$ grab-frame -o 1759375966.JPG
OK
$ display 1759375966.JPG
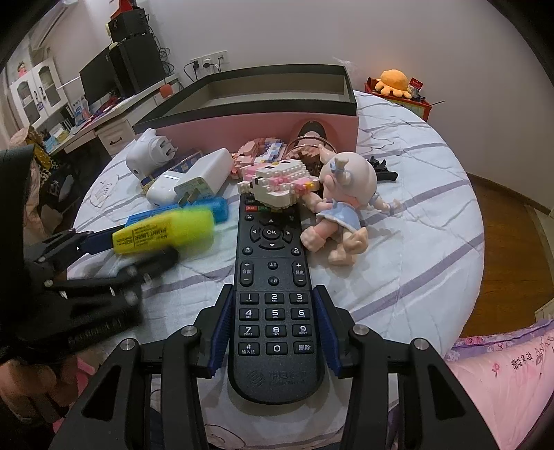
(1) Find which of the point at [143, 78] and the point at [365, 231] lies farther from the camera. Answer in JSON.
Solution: {"answer": "point at [143, 78]"}
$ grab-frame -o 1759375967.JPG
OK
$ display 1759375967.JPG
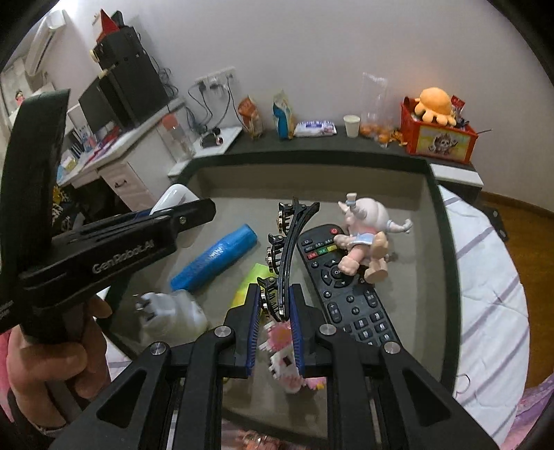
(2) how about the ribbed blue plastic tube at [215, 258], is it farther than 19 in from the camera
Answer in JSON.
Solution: {"answer": false}
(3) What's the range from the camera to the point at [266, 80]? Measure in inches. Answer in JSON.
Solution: {"answer_in": 32.1}
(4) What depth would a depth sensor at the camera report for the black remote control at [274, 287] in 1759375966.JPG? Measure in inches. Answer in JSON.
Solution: {"answer_in": 4.3}
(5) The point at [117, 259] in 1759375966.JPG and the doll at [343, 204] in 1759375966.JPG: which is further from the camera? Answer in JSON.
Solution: {"answer": "point at [117, 259] in 1759375966.JPG"}
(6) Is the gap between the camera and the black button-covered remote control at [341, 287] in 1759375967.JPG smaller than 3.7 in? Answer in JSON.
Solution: {"answer": false}
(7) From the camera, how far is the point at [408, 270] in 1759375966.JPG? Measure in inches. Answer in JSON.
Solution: {"answer_in": 4.7}
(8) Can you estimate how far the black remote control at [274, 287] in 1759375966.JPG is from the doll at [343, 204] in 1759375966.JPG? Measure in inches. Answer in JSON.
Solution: {"answer_in": 2.6}
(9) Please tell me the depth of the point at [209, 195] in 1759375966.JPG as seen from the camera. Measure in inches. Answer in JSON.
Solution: {"answer_in": 6.6}
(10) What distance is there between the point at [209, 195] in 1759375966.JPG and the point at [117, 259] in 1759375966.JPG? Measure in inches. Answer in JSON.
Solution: {"answer_in": 4.2}
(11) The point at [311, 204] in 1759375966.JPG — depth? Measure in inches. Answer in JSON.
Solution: {"answer_in": 5.2}
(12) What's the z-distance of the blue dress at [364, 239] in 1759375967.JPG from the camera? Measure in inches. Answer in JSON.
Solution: {"answer_in": 5.7}
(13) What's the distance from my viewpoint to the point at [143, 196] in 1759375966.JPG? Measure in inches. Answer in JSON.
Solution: {"answer_in": 8.1}
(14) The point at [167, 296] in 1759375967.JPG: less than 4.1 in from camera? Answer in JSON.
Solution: {"answer": false}
